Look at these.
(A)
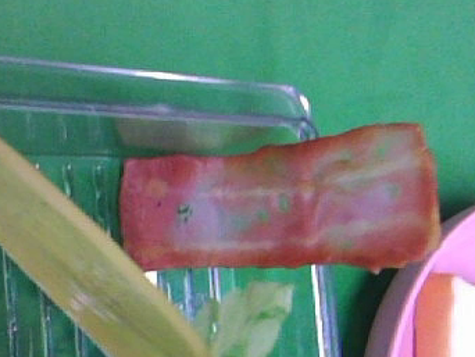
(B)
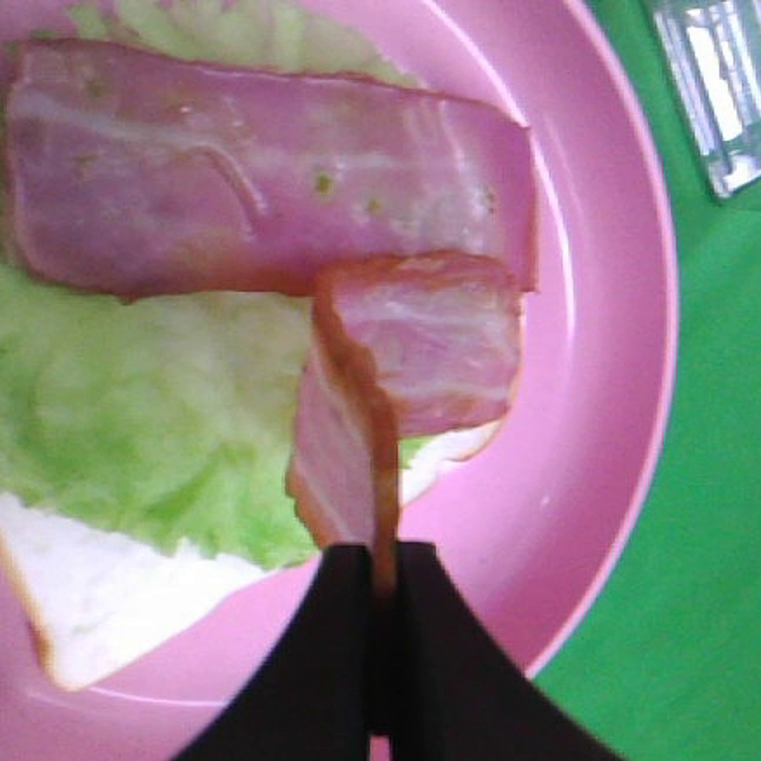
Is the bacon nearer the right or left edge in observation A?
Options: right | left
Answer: right
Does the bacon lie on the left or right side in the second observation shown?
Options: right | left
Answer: left
